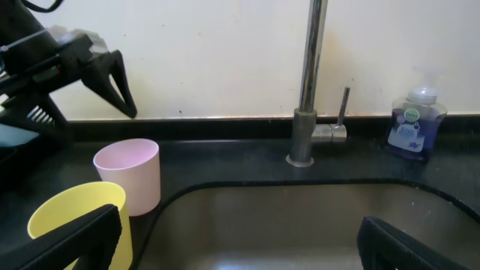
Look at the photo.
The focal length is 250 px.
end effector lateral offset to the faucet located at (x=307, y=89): 10.2 cm right
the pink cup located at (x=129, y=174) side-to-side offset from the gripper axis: 13.3 cm left
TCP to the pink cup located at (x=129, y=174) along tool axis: 16.3 cm
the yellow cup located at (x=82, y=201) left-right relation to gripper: left
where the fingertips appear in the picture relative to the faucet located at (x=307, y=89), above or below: below
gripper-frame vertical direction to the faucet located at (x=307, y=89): down
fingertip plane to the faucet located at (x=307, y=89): 30.6 cm
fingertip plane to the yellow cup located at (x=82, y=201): 12.0 cm
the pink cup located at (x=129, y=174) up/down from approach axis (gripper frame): 10.0 cm down
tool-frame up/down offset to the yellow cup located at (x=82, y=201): 10.3 cm down
